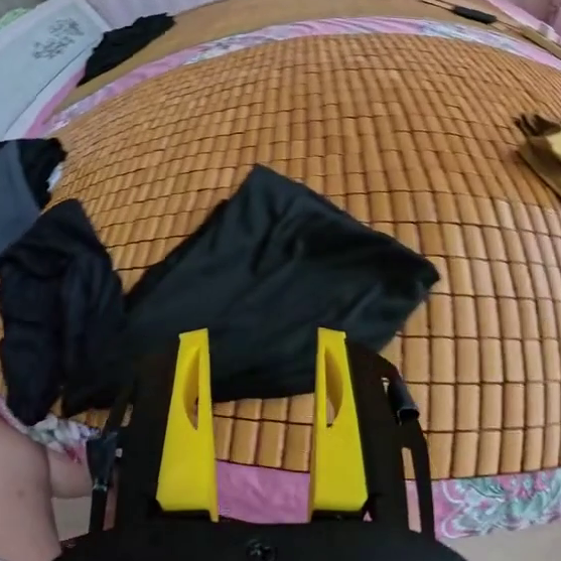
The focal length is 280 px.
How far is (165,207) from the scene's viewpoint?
14.04 inches

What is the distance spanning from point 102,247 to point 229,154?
0.216 metres

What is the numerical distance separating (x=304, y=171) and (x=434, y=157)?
0.160 meters

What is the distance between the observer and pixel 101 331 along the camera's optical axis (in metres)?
0.278

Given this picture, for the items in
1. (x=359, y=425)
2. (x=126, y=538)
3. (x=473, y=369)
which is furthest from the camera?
(x=473, y=369)

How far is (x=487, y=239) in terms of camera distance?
24.6 cm

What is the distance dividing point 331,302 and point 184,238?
19.0 centimetres

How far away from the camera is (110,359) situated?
0.261m

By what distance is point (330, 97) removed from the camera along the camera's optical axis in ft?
1.290

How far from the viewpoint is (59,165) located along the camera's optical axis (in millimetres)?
494

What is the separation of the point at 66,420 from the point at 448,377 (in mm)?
414

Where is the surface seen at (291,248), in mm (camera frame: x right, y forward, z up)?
(10, 264, 30)

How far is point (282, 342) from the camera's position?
0.771ft

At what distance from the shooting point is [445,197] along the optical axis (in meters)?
0.275

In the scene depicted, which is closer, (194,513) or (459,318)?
(194,513)

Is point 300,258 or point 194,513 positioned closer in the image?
point 194,513

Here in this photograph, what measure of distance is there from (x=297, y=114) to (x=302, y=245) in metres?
0.250

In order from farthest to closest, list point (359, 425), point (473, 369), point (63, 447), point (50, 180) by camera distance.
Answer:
point (50, 180) > point (63, 447) > point (473, 369) > point (359, 425)

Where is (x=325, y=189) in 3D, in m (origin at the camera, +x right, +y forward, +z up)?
(0.050, 0.310, 0.102)

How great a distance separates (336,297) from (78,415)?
31.6 centimetres

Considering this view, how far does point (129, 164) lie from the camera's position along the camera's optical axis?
0.433m

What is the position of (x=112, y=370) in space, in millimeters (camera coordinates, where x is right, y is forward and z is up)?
(-178, 254, -89)

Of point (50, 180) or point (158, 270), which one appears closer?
point (158, 270)
